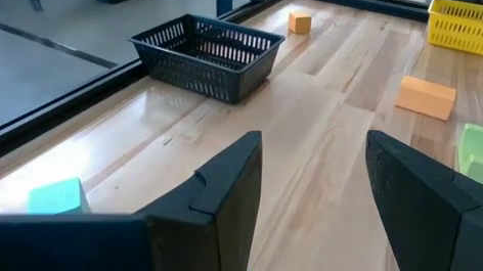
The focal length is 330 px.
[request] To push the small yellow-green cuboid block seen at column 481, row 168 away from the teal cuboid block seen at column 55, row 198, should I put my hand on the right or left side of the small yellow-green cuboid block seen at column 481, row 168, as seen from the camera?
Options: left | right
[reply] left
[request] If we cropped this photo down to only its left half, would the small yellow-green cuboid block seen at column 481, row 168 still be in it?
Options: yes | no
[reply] no
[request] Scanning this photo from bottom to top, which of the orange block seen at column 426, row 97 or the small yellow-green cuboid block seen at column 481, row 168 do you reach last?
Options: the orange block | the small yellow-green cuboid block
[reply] the orange block
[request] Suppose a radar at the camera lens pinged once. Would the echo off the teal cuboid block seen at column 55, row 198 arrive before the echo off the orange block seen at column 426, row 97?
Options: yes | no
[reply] yes
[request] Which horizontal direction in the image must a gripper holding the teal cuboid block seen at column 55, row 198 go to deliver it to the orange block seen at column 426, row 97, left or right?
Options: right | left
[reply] right
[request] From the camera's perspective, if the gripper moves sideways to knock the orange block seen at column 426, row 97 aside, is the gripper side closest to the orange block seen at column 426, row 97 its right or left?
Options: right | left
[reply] right
